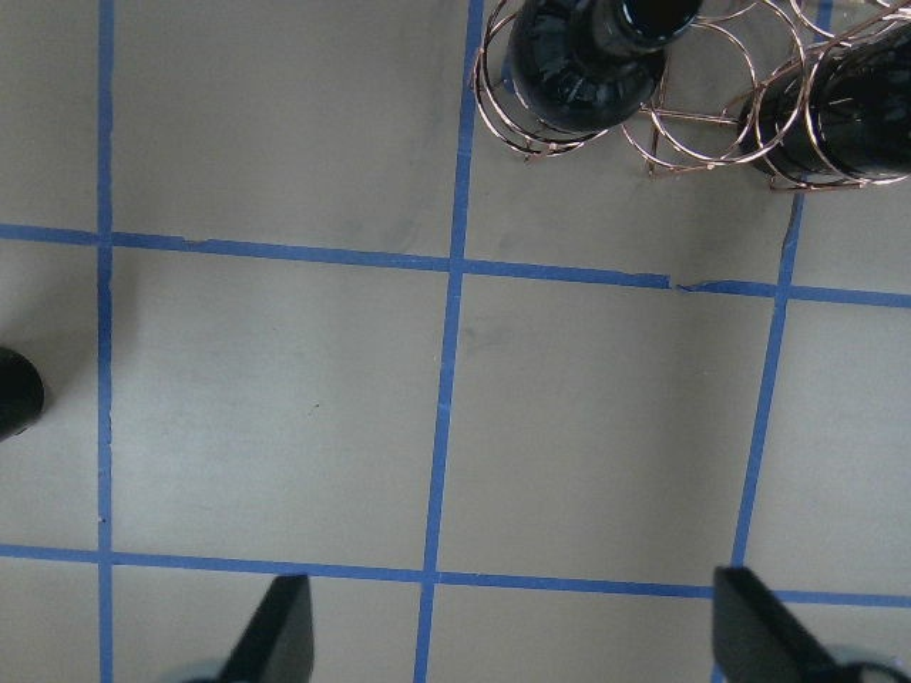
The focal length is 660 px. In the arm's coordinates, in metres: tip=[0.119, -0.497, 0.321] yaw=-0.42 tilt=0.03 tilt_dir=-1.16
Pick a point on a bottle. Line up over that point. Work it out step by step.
Bottle: at (587, 57)
Where the gripper would land: (465, 371)
Error right in the image ≈ 0.044 m
Error up in the image ≈ 0.158 m
Image right, in the arm's axes = (cos(yaw), sin(yaw)) = (cos(-0.42), sin(-0.42)) = (0.913, -0.408)
Image up, in the arm's axes = (-sin(yaw), cos(yaw)) = (0.408, 0.913)
Move = error right × image right + error up × image up = 0.044 × (0.913, -0.408) + 0.158 × (0.408, 0.913) = (0.105, 0.126) m
New position = tip + move = (0.119, -0.497) + (0.105, 0.126) = (0.224, -0.371) m
Distance to move = √(0.105² + 0.126²) = 0.164 m
Lined up before moving (within 0.02 m)? 0.164 ≥ 0.02, so no
